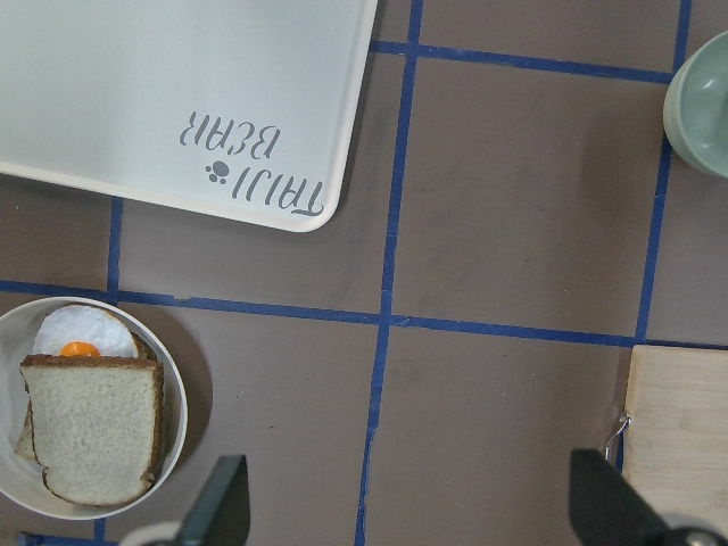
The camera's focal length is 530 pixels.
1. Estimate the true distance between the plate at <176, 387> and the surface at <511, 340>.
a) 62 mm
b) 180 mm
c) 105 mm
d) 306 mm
d
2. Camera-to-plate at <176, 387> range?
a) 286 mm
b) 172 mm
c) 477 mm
c
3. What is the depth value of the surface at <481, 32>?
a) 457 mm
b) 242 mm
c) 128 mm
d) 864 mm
a
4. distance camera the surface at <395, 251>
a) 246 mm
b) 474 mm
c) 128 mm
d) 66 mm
b
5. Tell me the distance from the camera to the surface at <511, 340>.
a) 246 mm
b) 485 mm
b
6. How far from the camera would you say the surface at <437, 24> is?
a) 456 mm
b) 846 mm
a
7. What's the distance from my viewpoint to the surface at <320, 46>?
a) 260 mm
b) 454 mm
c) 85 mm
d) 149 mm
b
